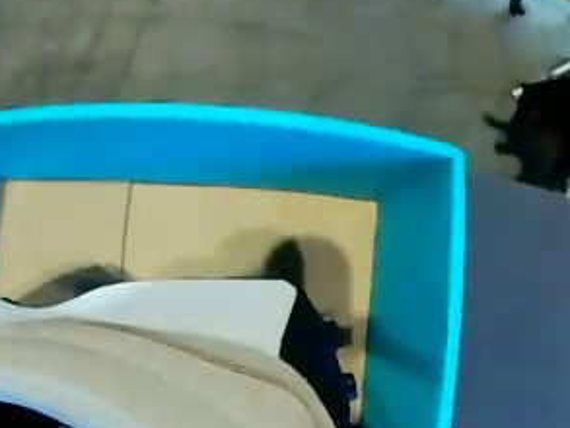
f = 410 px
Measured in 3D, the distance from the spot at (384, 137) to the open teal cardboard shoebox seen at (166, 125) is 11.8 cm.
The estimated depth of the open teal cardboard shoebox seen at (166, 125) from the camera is 21.5 cm.
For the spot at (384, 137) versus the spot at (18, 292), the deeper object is the spot at (18, 292).
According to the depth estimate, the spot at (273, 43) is 123.5 cm from the camera.
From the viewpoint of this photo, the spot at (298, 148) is 24.0 cm away.
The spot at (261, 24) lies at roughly 124.5 cm from the camera.
